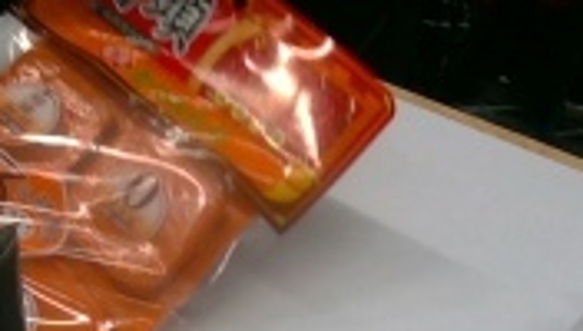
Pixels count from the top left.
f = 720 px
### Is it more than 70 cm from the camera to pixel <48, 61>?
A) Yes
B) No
B

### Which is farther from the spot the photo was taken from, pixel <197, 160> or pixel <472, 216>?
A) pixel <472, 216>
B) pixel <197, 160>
A

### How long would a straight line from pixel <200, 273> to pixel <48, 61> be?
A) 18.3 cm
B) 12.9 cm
B

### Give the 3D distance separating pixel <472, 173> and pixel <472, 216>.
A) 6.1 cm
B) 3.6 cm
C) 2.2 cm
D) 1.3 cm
A

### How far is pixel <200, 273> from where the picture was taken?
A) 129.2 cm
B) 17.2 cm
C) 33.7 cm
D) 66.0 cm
C

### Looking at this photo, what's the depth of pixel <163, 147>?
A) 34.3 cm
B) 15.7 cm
A

